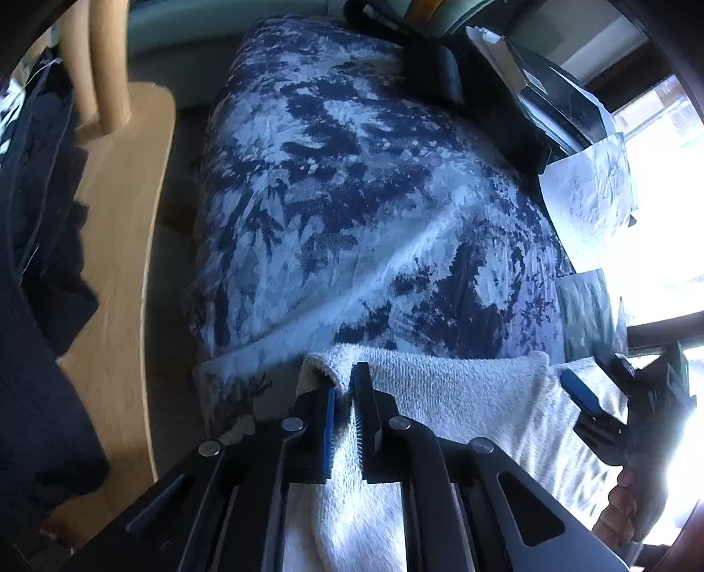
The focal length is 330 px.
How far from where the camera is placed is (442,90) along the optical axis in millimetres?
228

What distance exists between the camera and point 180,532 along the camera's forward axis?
0.127 ft

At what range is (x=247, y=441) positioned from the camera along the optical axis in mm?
68

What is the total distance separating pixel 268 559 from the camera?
0.04 meters

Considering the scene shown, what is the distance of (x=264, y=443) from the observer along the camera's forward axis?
0.220 feet

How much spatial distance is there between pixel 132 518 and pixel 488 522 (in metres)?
0.07

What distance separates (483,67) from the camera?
21.4 cm

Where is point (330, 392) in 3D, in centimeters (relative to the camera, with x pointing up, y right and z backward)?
(-2.9, -0.8, -9.4)

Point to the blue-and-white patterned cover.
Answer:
(352,198)

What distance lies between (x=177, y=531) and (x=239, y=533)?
0.01 m

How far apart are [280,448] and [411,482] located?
0.03 meters

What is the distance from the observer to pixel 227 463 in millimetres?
63

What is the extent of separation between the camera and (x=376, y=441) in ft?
0.24

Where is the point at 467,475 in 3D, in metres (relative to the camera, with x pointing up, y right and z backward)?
(-0.041, 0.026, -0.061)

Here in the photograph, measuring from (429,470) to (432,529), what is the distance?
0.053 feet
